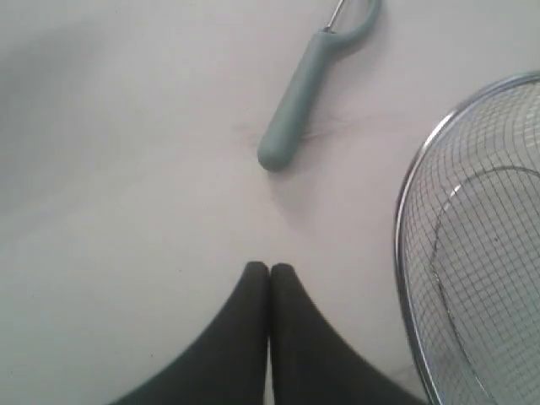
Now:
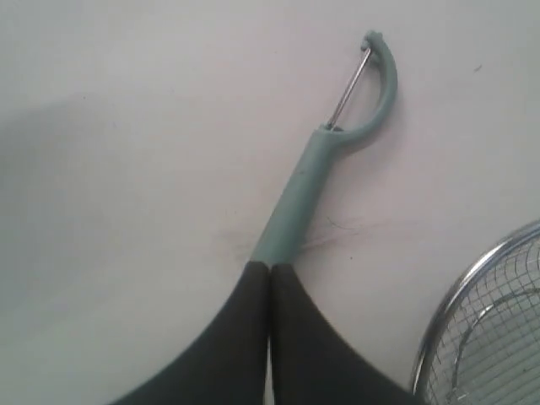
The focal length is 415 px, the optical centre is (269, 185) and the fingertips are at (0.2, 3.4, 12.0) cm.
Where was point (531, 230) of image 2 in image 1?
[489, 90]
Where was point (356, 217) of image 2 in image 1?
[351, 111]
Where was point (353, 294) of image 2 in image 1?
[348, 177]
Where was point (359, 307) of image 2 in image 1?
[353, 188]
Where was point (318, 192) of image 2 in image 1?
[317, 87]
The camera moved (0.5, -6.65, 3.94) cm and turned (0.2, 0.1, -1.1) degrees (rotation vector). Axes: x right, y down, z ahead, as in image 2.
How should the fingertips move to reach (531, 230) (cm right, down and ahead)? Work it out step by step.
Same point in image 1: (489, 90)
Lens distortion: small
Without the rotation = (489, 90) rotated by (-0.2, -0.1, 1.1) degrees = (490, 96)
Parallax in y = 96 − 230 = -134 px
Pixels from centre = 96 − 185 = -89 px
Depth = (focal length × move down − pixels from centre × move ahead) / parallax = (415 × (-6.65) − (-89) × 3.94) / (-134) = (-2759.75 − (-350.66)) / (-134) = -2409.09 / (-134) = 18.0 cm
Right of the camera = (x − centre x) × depth / focal length = (531 − 269) × 18.0 / 415 = 11.4 cm
Down from the camera = (y − centre y) × depth / focal length = (230 − 185) × 18.0 / 415 = 2.0 cm
From the fingertips = (right, down, depth) − fingertips = (11.4, 2.0, 18.0) − (0.2, 3.4, 12.0) = (11.2, -1.4, 6.0) cm
Between the fingers? no
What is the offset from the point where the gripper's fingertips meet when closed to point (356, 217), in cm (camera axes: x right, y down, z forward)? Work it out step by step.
Same point in image 1: (351, 111)
Lens distortion: small
Without the rotation = (351, 111) rotated by (-0.2, -0.1, 1.1) degrees = (352, 114)
Parallax in y = 114 − 217 = -103 px
Pixels from centre = 114 − 185 = -71 px
Depth = (focal length × move down − pixels from centre × move ahead) / parallax = (415 × (-6.65) − (-71) × 3.94) / (-103) = (-2759.75 − (-279.74)) / (-103) = -2480.01 / (-103) = 24.1 cm
Right of the camera = (x − centre x) × depth / focal length = (356 − 269) × 24.1 / 415 = 5.1 cm
Down from the camera = (y − centre y) × depth / focal length = (217 − 185) × 24.1 / 415 = 1.9 cm
From the fingertips = (right, down, depth) − fingertips = (5.1, 1.9, 24.1) − (0.2, 3.4, 12.0) = (4.9, -1.5, 12.1) cm
Between the fingers? no
